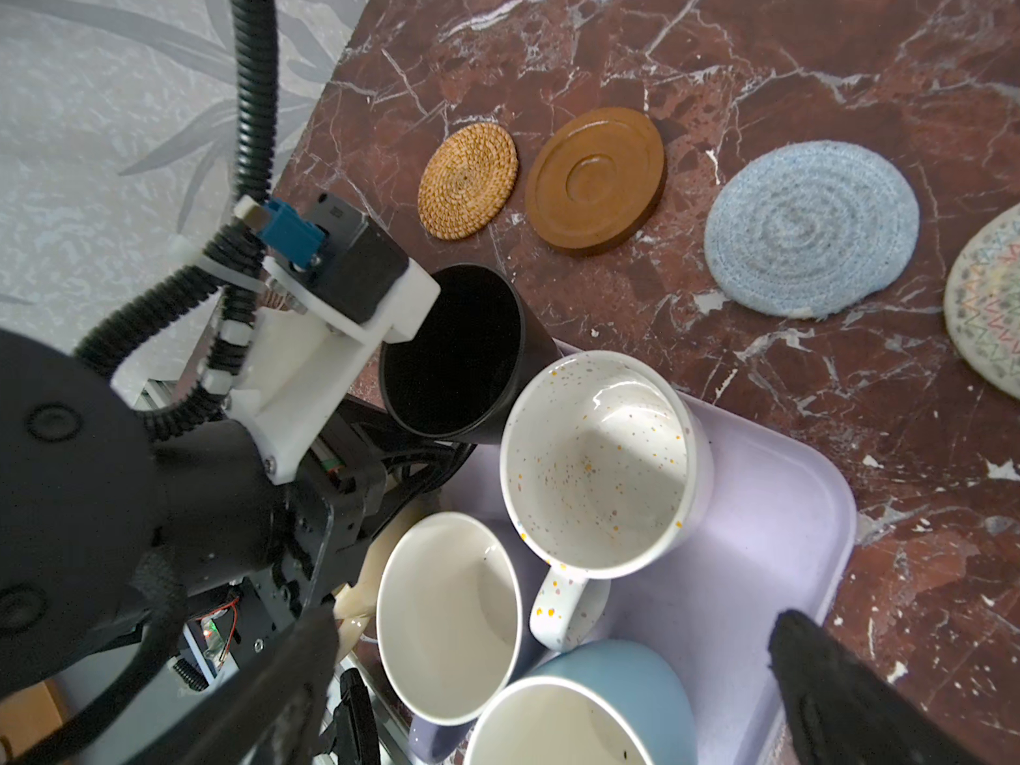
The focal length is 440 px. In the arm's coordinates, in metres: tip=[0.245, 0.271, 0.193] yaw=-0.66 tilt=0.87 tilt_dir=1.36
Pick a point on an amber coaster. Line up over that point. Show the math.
Amber coaster: at (595, 179)
Spot straight below the gripper: (688, 559)
Error right in the image ≈ -0.043 m
Error up in the image ≈ 0.250 m
Image right, in the arm's axes = (cos(yaw), sin(yaw)) = (cos(-0.66), sin(-0.66)) = (0.790, -0.613)
Image up, in the arm's axes = (-sin(yaw), cos(yaw)) = (0.613, 0.790)
Move = error right × image right + error up × image up = -0.043 × (0.790, -0.613) + 0.250 × (0.613, 0.790) = (0.119, 0.224) m
Goal = tip + move = (0.245, 0.271) + (0.119, 0.224) = (0.364, 0.495) m
Length of the move = √(0.119² + 0.224²) = 0.254 m
Lined up before the move (within 0.02 m)? 0.254 ≥ 0.02, so no
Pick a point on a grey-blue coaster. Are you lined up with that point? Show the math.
Grey-blue coaster: at (811, 226)
Spot straight below the gripper: (688, 559)
Error right in the image ≈ 0.087 m
Error up in the image ≈ 0.173 m
Image right, in the arm's axes = (cos(yaw), sin(yaw)) = (cos(-0.66), sin(-0.66)) = (0.790, -0.613)
Image up, in the arm's axes = (-sin(yaw), cos(yaw)) = (0.613, 0.790)
Move = error right × image right + error up × image up = 0.087 × (0.790, -0.613) + 0.173 × (0.613, 0.790) = (0.175, 0.083) m
Goal = tip + move = (0.245, 0.271) + (0.175, 0.083) = (0.420, 0.354) m
Length of the move = √(0.175² + 0.083²) = 0.194 m
Lined up (within 0.02 m)? 0.194 ≥ 0.02, so no
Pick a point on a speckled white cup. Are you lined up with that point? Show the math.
Speckled white cup: at (598, 457)
Spot straight below the gripper: (688, 559)
Error right in the image ≈ -0.049 m
Error up in the image ≈ 0.055 m
Image right, in the arm's axes = (cos(yaw), sin(yaw)) = (cos(-0.66), sin(-0.66)) = (0.790, -0.613)
Image up, in the arm's axes = (-sin(yaw), cos(yaw)) = (0.613, 0.790)
Move = error right × image right + error up × image up = -0.049 × (0.790, -0.613) + 0.055 × (0.613, 0.790) = (-0.005, 0.073) m
Goal = tip + move = (0.245, 0.271) + (-0.005, 0.073) = (0.240, 0.344) m
Length of the move = √((-0.005)² + 0.073²) = 0.073 m
Lined up (within 0.02 m)? 0.073 ≥ 0.02, so no
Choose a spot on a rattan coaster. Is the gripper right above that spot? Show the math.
Rattan coaster: at (467, 184)
Spot straight below the gripper: (688, 559)
Error right in the image ≈ -0.160 m
Error up in the image ≈ 0.287 m
Image right, in the arm's axes = (cos(yaw), sin(yaw)) = (cos(-0.66), sin(-0.66)) = (0.790, -0.613)
Image up, in the arm's axes = (-sin(yaw), cos(yaw)) = (0.613, 0.790)
Move = error right × image right + error up × image up = -0.160 × (0.790, -0.613) + 0.287 × (0.613, 0.790) = (0.050, 0.325) m
Goal = tip + move = (0.245, 0.271) + (0.050, 0.325) = (0.295, 0.596) m
Length of the move = √(0.050² + 0.325²) = 0.329 m
Lined up (within 0.02 m)? 0.329 ≥ 0.02, so no
